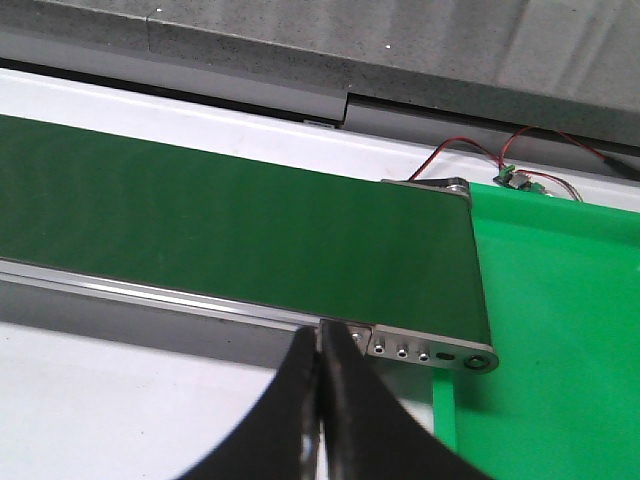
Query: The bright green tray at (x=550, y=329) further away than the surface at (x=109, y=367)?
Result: Yes.
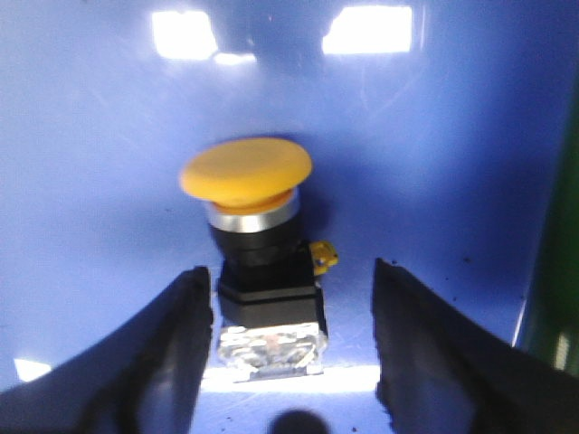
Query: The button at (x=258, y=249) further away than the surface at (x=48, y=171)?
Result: No.
